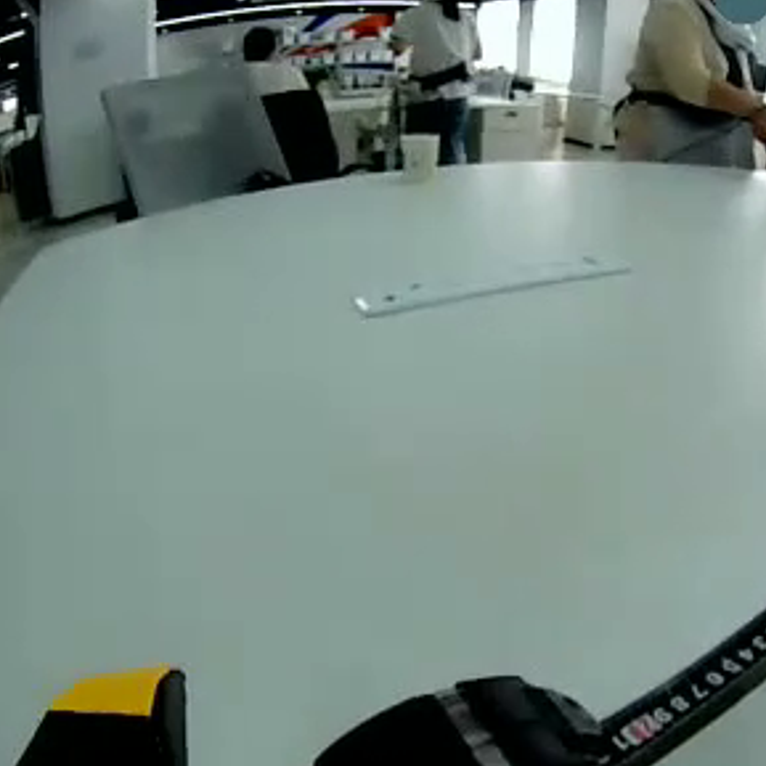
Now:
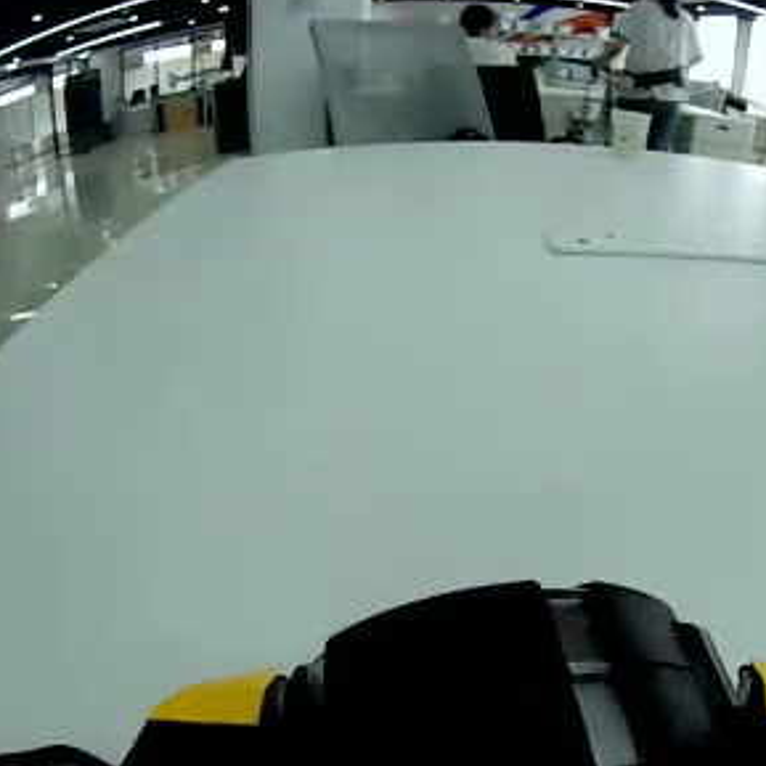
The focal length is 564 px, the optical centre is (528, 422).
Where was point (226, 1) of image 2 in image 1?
[16, 57]
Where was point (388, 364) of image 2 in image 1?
[252, 469]
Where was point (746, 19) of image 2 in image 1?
[527, 0]
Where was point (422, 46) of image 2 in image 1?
[209, 89]
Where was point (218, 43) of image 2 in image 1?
[10, 102]
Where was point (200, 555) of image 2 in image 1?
hidden
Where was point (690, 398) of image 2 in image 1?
[520, 443]
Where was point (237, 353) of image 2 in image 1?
[115, 485]
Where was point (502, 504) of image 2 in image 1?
[388, 584]
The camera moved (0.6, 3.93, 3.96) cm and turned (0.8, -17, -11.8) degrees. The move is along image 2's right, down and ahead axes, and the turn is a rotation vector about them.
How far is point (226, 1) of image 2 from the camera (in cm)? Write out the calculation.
Same point in image 1: (16, 57)
Lens distortion: too large to triangulate
Estimated depth ≈ 374.6 cm
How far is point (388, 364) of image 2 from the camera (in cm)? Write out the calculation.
Same point in image 1: (252, 469)
Lens distortion: too large to triangulate
Estimated depth ≈ 29.4 cm
